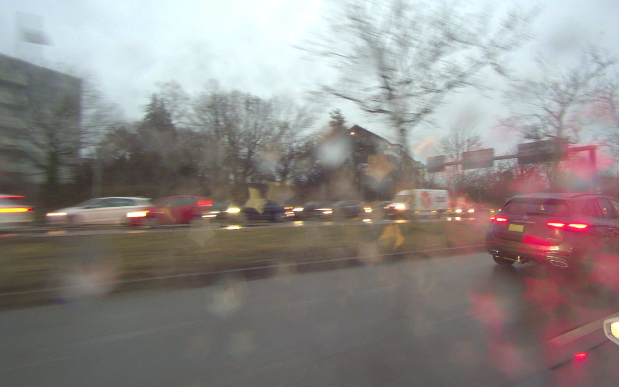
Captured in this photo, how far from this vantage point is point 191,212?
1599 cm

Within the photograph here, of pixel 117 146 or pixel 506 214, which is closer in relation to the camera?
pixel 506 214

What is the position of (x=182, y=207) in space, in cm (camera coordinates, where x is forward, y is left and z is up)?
(1578, 641, -56)

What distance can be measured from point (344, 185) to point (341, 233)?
114 ft

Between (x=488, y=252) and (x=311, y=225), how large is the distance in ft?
28.2

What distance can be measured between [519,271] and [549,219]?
96cm

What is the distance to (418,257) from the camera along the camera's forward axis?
7.72m

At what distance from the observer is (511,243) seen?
5652 mm

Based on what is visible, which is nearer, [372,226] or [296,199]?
[372,226]

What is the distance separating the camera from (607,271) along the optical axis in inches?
250

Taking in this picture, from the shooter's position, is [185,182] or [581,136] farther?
[185,182]

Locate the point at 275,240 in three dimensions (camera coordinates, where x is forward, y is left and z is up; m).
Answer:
(10.46, 1.19, -1.40)

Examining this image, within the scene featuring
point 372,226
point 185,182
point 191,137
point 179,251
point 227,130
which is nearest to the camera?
point 179,251

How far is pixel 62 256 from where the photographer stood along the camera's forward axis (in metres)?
7.37

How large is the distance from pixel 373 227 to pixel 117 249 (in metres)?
9.74

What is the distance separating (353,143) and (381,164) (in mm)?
4959

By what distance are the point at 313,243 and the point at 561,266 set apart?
5.64m

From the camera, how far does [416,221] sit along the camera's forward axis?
17036 mm

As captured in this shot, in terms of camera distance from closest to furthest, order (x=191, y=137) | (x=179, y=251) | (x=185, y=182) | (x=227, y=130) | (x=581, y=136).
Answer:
(x=179, y=251)
(x=581, y=136)
(x=185, y=182)
(x=191, y=137)
(x=227, y=130)

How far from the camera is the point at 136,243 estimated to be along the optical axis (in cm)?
919

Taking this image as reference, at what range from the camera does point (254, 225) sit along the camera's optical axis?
13274 millimetres

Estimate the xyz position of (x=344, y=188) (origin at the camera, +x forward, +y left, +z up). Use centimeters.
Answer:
(4618, -476, 105)

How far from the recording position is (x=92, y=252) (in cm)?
802
